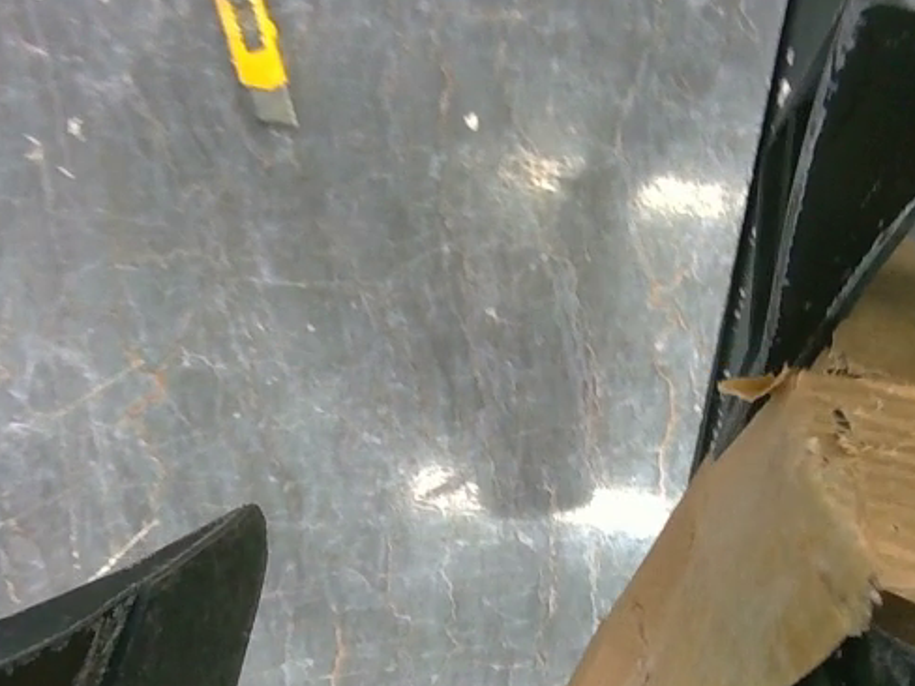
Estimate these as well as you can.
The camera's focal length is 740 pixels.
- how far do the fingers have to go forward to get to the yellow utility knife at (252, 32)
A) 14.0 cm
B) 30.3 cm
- B
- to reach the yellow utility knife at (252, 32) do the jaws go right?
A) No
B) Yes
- A
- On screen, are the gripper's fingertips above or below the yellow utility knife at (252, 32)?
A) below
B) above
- A
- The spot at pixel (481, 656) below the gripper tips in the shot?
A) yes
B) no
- A
